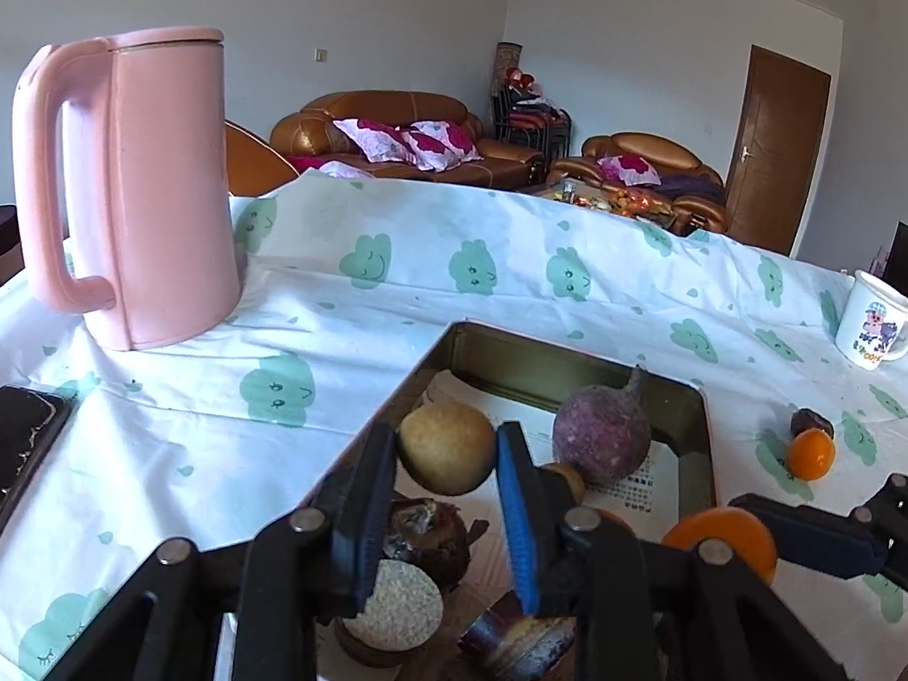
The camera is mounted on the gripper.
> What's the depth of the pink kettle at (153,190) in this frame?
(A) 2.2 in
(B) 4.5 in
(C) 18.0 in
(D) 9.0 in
(D)
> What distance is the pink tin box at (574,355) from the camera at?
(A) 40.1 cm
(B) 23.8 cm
(B)
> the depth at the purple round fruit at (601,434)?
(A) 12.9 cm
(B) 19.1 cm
(B)
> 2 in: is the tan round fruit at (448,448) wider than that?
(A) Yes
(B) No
(B)
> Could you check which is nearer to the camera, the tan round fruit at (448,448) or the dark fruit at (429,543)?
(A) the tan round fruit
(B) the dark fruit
(A)
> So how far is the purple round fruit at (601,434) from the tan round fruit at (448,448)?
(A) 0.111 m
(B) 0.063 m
(A)
